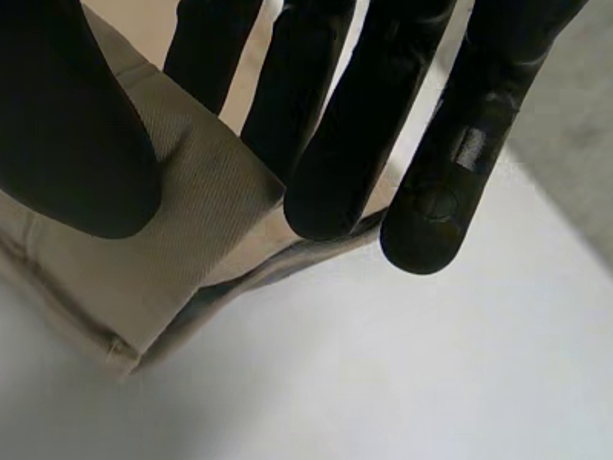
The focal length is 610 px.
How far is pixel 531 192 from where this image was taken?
2.277 feet

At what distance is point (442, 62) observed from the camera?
75.3 cm

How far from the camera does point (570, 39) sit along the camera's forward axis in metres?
0.689

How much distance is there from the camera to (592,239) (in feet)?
2.345

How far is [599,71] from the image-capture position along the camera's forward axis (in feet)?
2.234

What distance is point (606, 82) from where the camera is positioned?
2.231ft

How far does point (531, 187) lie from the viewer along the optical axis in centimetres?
69.9
